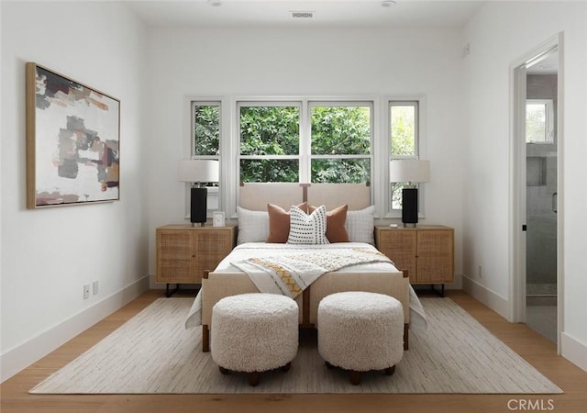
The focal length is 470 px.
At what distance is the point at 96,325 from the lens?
4.00 metres

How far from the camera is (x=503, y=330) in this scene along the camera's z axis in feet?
12.5

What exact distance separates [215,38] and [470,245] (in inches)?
146

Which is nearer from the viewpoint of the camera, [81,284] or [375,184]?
[81,284]

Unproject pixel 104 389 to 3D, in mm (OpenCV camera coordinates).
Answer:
(-1070, 1033, 2678)

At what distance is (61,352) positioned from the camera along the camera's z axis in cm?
330

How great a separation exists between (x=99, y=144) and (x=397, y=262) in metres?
3.13

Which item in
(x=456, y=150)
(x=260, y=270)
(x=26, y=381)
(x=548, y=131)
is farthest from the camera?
(x=456, y=150)

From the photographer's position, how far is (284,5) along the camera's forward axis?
4.79m

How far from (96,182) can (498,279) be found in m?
3.72

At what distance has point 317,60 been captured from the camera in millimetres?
5465

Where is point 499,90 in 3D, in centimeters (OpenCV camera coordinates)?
(189, -107, 436)

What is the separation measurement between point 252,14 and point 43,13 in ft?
7.54

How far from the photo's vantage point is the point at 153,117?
5500mm

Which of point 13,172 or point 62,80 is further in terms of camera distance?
point 62,80

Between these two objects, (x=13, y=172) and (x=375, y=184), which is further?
(x=375, y=184)

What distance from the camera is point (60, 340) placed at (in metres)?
3.45

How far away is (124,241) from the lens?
4.76 meters

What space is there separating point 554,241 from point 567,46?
1.78 meters

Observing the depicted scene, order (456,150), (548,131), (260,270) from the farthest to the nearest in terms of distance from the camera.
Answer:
(456,150) → (548,131) → (260,270)

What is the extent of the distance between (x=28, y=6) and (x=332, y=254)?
9.13ft

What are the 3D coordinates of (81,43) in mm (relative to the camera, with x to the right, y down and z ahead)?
(-1708, -1310, 3814)

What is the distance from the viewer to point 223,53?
547 cm
